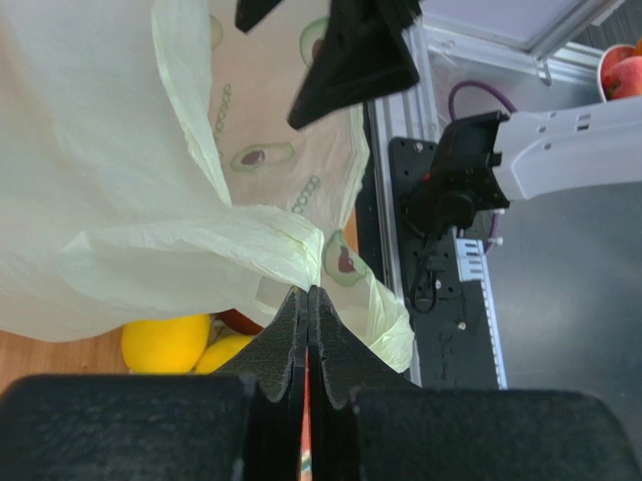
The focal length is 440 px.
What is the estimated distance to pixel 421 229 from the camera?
488 millimetres

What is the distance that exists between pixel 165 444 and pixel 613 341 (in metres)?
0.665

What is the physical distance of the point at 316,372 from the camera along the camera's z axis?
0.274 feet

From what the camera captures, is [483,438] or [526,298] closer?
[483,438]

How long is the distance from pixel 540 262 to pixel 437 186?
0.238 metres

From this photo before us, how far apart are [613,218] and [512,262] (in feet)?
0.693

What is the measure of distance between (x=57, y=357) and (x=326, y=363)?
13.87 inches

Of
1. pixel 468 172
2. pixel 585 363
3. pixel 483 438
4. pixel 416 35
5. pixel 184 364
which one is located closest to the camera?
pixel 483 438

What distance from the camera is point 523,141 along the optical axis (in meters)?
0.359

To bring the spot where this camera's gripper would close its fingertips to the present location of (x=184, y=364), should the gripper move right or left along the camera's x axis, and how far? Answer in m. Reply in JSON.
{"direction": "left", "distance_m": 0.099}

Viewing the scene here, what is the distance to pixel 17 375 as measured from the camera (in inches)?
13.31

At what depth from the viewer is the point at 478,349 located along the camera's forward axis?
48.5 cm

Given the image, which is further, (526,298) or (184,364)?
(526,298)

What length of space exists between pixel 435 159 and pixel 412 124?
15.6 centimetres

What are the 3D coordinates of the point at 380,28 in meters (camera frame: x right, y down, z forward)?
(0.029, -0.102, 0.210)

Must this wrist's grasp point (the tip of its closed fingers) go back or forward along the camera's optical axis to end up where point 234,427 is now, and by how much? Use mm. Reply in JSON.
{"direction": "back", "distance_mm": 117}

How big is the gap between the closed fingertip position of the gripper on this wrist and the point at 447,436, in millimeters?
118

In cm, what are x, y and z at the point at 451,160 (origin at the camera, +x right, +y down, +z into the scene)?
(11.7, -7.2, 39.5)

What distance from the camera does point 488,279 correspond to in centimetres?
52.2

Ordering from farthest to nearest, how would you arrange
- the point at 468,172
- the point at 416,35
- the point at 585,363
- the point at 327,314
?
the point at 416,35 → the point at 585,363 → the point at 468,172 → the point at 327,314

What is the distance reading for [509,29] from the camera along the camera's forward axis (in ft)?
2.185

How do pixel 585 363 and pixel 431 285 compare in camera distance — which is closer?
pixel 431 285

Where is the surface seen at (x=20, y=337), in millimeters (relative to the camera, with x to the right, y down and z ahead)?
(-247, 80, 346)

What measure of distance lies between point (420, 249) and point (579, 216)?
0.902 ft

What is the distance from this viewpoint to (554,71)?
694 millimetres

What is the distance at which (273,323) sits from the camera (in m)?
0.111

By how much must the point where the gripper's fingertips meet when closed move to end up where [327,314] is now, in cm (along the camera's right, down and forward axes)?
(0.6, 0.0, -2.9)
